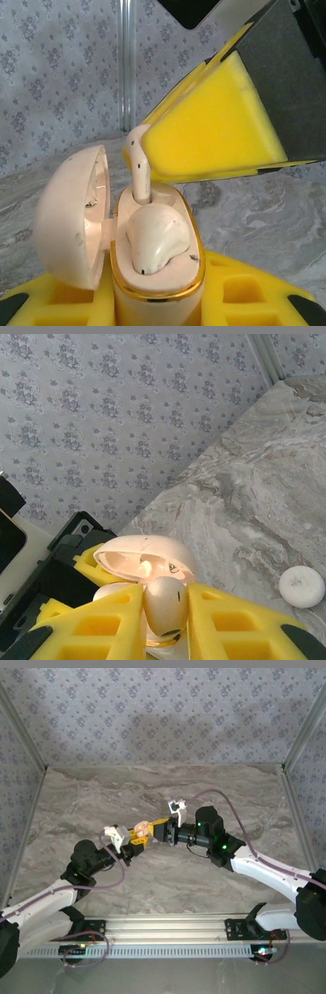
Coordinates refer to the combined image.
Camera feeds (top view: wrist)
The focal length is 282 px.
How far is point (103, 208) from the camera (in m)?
0.082
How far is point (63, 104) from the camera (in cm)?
73.0
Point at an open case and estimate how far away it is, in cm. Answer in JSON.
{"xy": [160, 278], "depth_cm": 5.8}
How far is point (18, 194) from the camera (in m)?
0.541
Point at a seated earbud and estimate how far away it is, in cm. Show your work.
Pixel: (155, 242)
Edges: (131, 253), (180, 216)
Size in pixels = sqrt((180 - 131)**2 + (253 - 216)**2) = 61 px
Physical size ~ 1.4 cm
Distance = focal length * physical size / size in pixels = 282 * 1.4 / 61 = 6.5 cm
